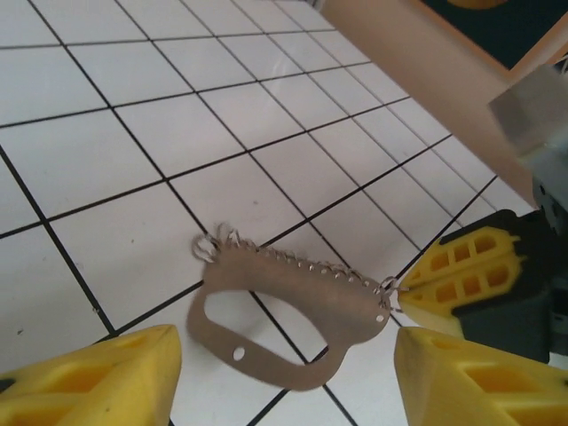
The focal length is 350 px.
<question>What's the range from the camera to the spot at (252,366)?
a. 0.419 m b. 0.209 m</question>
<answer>b</answer>
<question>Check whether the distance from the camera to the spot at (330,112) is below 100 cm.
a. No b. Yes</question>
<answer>b</answer>
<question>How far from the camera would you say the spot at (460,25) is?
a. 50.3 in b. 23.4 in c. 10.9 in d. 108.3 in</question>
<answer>b</answer>
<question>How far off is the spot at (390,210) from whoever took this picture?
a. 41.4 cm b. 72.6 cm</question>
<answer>a</answer>
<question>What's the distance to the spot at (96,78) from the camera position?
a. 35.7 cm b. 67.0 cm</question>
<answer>a</answer>
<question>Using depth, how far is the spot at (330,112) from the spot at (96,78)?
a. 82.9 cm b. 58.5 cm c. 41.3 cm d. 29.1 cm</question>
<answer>d</answer>
